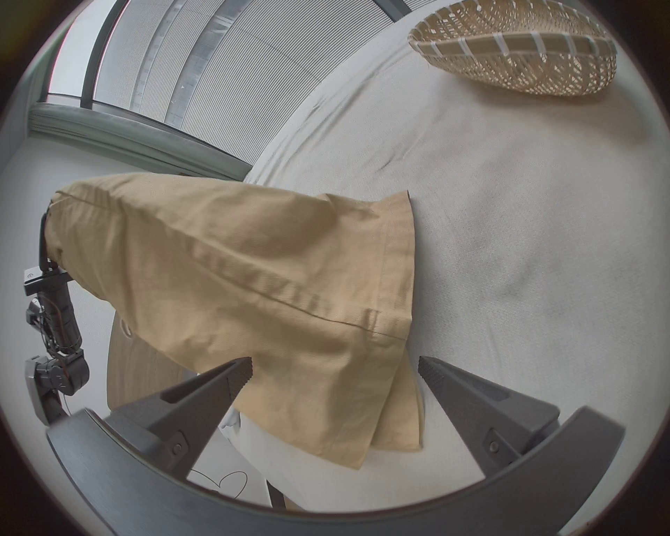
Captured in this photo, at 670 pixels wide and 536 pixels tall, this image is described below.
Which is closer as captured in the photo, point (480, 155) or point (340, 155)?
point (480, 155)

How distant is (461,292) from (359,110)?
1.168 feet

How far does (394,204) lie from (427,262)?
63mm

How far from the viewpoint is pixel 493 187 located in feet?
0.334

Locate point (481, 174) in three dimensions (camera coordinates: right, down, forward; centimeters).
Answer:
(11.7, -7.5, 11.0)

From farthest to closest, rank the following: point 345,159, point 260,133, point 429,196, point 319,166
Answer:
point 260,133
point 319,166
point 345,159
point 429,196

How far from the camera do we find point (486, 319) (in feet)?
0.305

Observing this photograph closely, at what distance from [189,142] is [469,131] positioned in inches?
57.36

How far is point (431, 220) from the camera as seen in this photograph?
139 millimetres

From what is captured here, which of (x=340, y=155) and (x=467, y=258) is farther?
(x=340, y=155)

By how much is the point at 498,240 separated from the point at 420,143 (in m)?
0.133

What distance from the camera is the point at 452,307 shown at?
0.369 feet

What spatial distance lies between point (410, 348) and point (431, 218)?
0.107 m

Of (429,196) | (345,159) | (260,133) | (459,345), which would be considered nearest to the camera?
(459,345)

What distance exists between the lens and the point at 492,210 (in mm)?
102

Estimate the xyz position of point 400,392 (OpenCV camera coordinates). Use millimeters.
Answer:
(46, 87, 108)

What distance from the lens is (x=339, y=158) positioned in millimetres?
271

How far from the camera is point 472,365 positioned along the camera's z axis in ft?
0.298

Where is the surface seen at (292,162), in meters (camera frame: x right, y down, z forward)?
(-0.114, -0.286, 0.438)

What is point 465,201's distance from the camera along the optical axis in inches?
4.67

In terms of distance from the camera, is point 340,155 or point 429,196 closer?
point 429,196

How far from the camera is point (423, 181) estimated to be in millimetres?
151

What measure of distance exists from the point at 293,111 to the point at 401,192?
1207 millimetres
